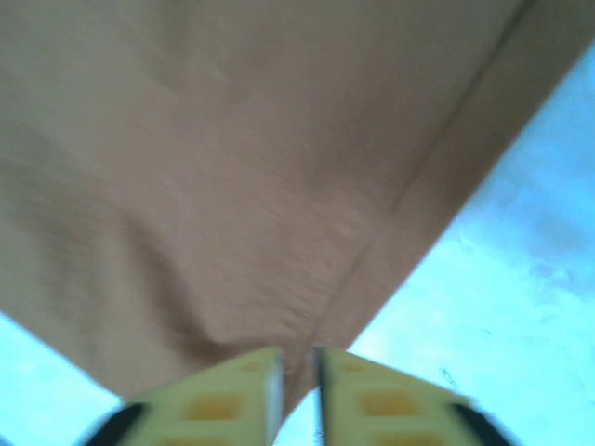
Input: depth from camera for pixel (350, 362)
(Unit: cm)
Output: 8.1 centimetres
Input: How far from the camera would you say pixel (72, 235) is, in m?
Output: 0.201 metres
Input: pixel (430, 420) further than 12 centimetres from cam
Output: no
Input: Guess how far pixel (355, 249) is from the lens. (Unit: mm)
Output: 179 millimetres
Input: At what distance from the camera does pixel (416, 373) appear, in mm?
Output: 183 millimetres
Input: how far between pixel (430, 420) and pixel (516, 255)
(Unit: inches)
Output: 5.2 inches
